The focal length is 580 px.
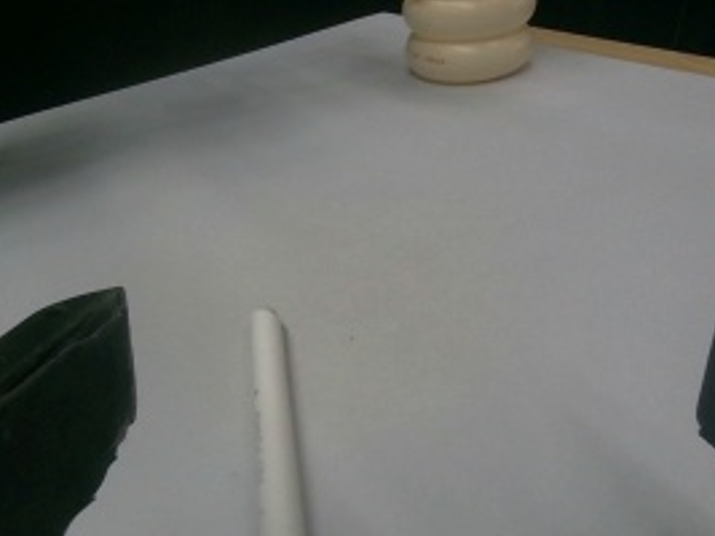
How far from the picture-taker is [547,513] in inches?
6.58

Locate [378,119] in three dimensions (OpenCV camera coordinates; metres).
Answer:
(0.016, -0.107, 0.423)

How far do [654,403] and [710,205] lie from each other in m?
0.141

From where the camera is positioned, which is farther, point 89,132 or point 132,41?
point 132,41

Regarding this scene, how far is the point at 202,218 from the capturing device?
1.098ft

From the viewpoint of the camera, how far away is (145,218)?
1.123 feet

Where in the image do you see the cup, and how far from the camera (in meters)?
(467,9), 0.427 meters

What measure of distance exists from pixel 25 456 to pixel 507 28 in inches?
17.82

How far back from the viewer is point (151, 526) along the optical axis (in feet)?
0.583

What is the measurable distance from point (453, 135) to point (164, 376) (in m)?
0.248

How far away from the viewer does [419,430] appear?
0.196 meters

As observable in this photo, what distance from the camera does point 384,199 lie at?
1.074 ft

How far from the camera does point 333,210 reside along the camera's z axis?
32.5 cm

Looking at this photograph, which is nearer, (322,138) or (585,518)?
(585,518)

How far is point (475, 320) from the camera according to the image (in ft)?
0.781

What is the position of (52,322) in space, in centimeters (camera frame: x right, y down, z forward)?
(-4.1, 0.7, 7.7)

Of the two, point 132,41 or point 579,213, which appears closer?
point 579,213

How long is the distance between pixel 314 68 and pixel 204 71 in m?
0.118

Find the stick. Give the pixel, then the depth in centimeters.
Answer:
(282, 467), 17.7 centimeters
